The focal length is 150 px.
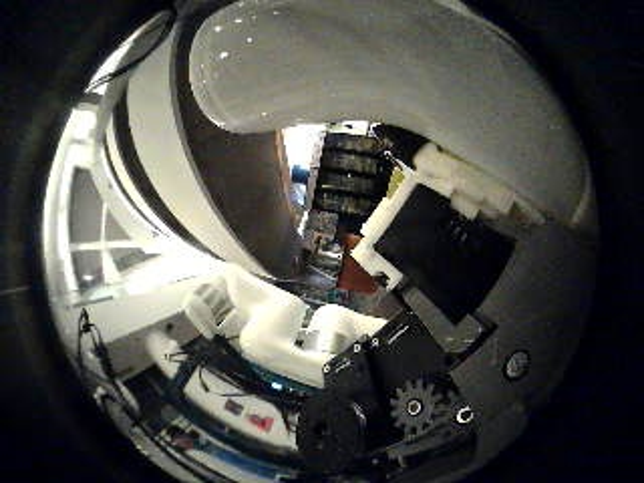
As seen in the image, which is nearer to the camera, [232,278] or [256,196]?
[232,278]

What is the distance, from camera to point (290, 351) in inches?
8.05

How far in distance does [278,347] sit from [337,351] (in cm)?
10.2

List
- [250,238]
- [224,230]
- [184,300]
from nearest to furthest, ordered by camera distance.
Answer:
[184,300] → [224,230] → [250,238]

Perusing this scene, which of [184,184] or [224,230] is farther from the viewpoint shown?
[224,230]

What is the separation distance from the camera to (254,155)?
6.172 feet

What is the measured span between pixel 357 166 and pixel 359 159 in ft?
0.486

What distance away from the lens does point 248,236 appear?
237.2 cm

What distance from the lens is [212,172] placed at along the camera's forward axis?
1.321 metres

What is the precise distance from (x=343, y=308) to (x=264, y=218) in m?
2.651

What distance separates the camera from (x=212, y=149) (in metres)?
1.198

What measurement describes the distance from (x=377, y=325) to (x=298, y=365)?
17.8 cm

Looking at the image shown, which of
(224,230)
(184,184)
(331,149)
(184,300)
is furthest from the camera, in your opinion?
(331,149)

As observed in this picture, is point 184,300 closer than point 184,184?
Yes

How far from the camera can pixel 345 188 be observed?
3.307 meters

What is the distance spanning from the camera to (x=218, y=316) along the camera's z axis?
291 mm

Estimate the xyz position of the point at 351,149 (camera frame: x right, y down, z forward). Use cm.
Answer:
(70.9, -196.3, 312.7)

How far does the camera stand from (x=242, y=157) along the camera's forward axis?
5.506 ft

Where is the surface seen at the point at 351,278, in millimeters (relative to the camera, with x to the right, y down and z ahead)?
(624, 814, 2947)

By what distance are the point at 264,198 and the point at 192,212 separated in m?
1.179

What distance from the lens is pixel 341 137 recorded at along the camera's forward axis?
122.21 inches

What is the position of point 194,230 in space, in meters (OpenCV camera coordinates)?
(-2.299, -0.130, 2.332)

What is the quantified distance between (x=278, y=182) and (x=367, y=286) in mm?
2727
